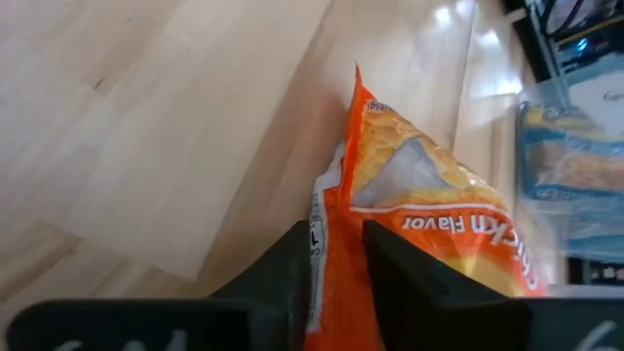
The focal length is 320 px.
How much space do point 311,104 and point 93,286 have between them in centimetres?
9.9

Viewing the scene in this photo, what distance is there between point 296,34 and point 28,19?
89mm

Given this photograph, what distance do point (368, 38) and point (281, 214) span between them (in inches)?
4.46

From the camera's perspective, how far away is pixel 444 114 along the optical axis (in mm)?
231

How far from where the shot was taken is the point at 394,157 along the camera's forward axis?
0.373 ft

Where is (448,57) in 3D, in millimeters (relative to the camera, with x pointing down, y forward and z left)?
(-95, 249, -110)

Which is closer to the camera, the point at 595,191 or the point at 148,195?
the point at 148,195

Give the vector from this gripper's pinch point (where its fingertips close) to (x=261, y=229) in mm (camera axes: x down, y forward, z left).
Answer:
(0, 3, 28)

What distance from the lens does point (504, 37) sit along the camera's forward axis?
362 millimetres

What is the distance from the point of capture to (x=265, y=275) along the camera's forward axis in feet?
0.22

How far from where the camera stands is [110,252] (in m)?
0.08

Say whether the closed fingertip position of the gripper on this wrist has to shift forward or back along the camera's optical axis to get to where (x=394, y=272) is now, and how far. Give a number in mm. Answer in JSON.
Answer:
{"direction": "back", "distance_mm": 34}

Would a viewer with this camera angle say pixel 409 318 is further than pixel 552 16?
No

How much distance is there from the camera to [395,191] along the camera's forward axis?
0.11 metres

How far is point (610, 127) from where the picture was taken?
288 millimetres

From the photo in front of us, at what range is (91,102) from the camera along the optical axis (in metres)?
0.08

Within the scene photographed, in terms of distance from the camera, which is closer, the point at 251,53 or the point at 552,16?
the point at 251,53

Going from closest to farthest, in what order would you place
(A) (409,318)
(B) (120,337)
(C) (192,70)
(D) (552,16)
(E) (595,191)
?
1. (B) (120,337)
2. (A) (409,318)
3. (C) (192,70)
4. (E) (595,191)
5. (D) (552,16)

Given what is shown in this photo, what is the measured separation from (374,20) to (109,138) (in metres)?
0.15

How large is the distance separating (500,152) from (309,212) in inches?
10.76

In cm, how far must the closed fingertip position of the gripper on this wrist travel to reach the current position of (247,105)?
5.5

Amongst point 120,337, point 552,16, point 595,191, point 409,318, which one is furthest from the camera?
point 552,16

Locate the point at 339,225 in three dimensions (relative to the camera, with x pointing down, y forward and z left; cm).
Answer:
(1.6, 10.2, -1.0)

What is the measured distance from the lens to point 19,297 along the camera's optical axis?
0.218 feet

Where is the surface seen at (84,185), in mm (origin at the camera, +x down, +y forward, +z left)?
(2, 76, 55)

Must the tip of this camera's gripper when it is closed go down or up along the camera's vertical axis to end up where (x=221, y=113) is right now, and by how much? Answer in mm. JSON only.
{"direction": "up", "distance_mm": 40}

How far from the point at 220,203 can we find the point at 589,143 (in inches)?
13.97
